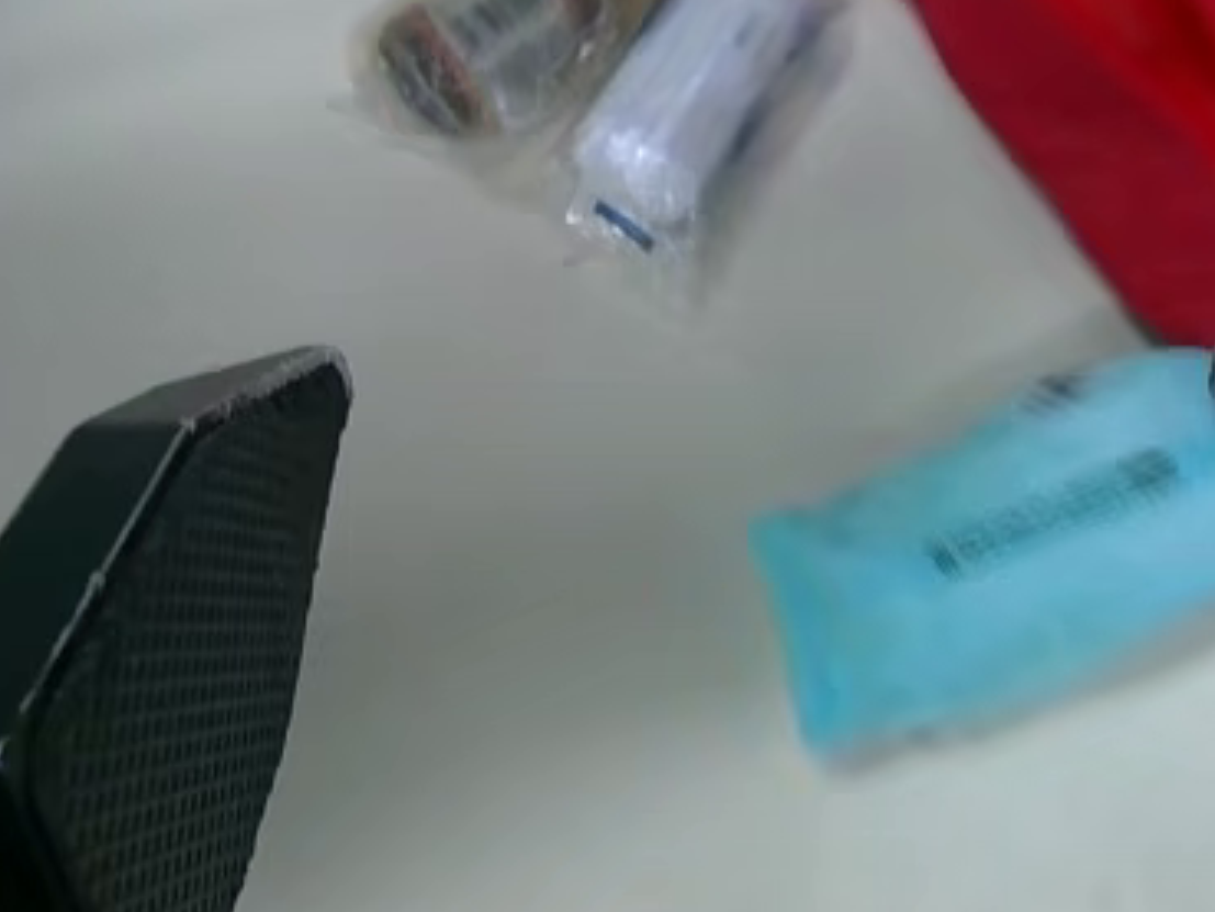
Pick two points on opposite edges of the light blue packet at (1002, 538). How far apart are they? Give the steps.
True size ≈ 4.4 cm
Opposite edges: (956, 442), (1075, 689)
Size in the image = √((1075 − 956)² + (689 − 442)²) = 274 px
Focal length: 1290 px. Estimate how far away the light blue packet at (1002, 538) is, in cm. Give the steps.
Distance = focal length × true size ÷ size in the image = 1290 × 4.4 ÷ 274 = 20.7 cm
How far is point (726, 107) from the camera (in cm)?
25.3
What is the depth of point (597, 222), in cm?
24.7
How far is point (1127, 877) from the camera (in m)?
0.196
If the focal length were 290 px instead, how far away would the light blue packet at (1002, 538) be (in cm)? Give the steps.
Distance = focal length × true size ÷ size in the image = 290 × 4.4 ÷ 274 = 4.7 cm
